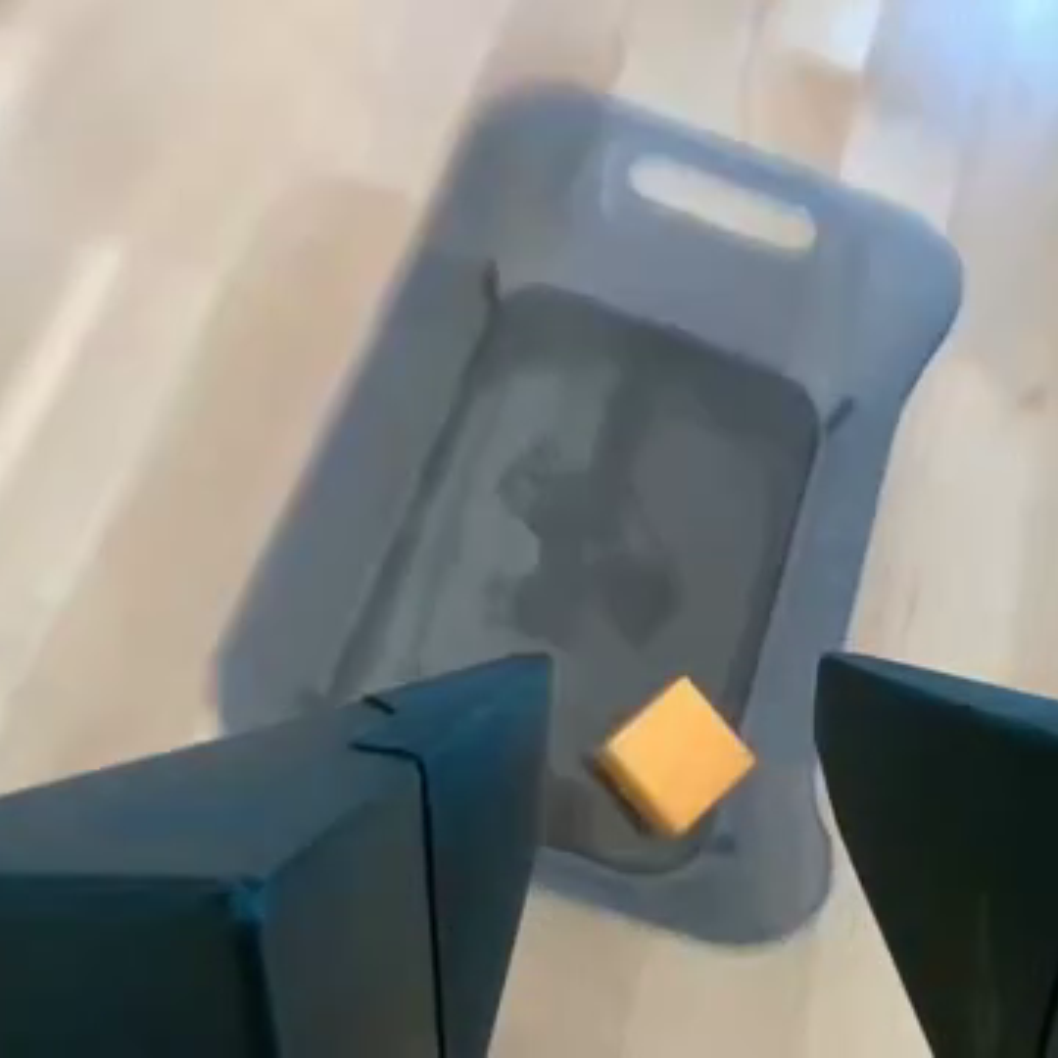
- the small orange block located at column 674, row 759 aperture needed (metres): 0.03
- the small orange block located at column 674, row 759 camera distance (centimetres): 26
